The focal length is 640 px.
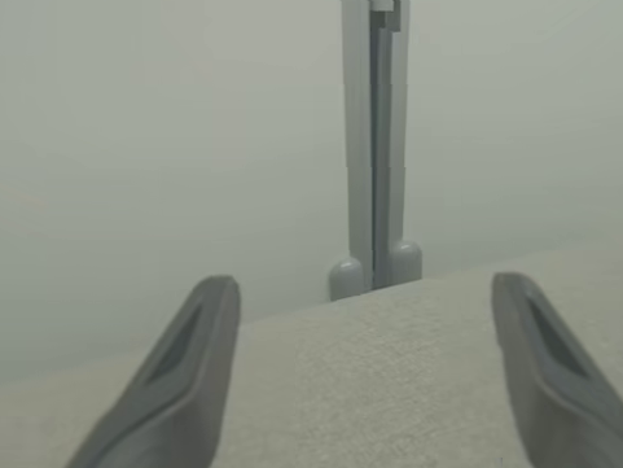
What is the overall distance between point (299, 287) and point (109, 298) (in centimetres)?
19.0

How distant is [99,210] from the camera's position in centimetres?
57.1

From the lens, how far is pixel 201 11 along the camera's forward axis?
1.790 ft

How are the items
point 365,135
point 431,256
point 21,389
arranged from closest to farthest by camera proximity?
point 21,389, point 365,135, point 431,256

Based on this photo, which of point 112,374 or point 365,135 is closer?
point 112,374

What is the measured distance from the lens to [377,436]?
0.257 metres

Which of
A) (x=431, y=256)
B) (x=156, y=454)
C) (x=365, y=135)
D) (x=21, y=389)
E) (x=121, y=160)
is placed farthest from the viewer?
(x=431, y=256)

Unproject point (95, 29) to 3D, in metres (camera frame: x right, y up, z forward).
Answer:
(-0.168, 0.161, 0.520)

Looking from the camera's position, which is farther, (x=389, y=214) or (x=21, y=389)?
(x=389, y=214)

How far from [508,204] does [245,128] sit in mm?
343

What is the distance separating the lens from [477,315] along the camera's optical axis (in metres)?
0.336

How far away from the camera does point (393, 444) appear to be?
25.1 cm

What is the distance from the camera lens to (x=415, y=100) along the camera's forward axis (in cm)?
65.8

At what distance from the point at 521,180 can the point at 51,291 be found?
0.523m

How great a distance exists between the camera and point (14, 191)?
54.0 cm

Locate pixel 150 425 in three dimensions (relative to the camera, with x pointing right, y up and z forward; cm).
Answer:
(-1.8, -2.2, 7.4)

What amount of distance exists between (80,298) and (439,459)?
0.436 meters

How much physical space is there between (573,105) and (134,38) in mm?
497

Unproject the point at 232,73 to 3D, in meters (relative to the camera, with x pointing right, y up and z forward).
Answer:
(-0.068, 0.142, 0.573)

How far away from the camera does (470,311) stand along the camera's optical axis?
1.120ft

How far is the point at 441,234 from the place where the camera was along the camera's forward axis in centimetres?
73.4

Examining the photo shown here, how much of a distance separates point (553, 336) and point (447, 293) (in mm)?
280

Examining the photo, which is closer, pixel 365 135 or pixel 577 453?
pixel 577 453
